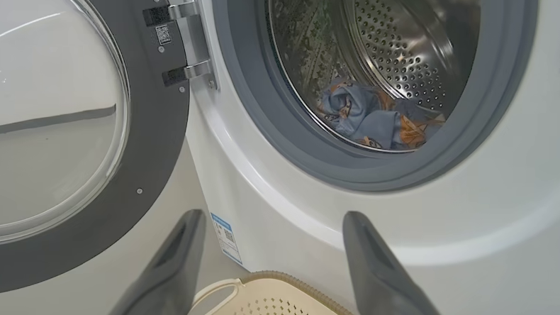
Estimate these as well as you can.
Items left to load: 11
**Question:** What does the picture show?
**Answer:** A front-loading washing machine stands open with blue and orange fabric in its drum, above a cream basket and between two gripper fingers.

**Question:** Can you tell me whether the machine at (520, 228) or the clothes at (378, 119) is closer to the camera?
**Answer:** The machine.

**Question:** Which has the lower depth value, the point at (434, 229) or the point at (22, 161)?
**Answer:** The point at (434, 229).

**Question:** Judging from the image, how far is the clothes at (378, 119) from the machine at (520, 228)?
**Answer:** 244 millimeters.

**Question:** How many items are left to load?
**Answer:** 11 items

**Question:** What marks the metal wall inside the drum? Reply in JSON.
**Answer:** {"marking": "small round holes"}

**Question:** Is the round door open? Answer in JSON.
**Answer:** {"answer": "yes"}

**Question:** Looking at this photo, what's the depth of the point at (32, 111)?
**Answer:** 413 millimeters.

